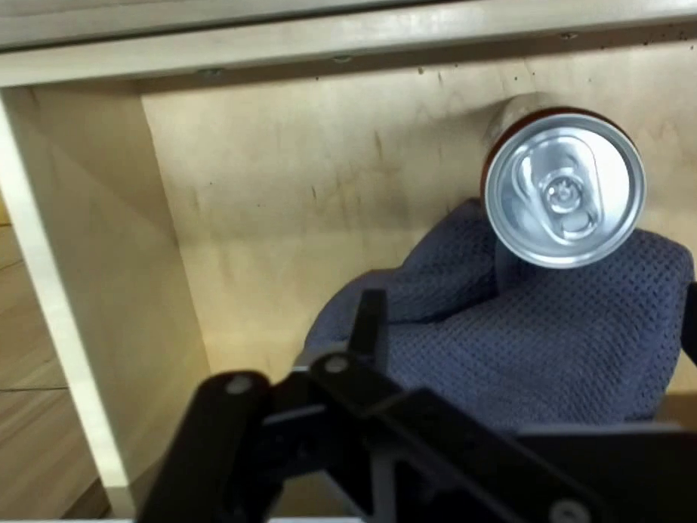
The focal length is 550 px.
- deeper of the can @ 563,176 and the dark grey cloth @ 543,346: dark grey cloth
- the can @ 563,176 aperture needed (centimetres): 5
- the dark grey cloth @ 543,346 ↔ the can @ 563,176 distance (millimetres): 112
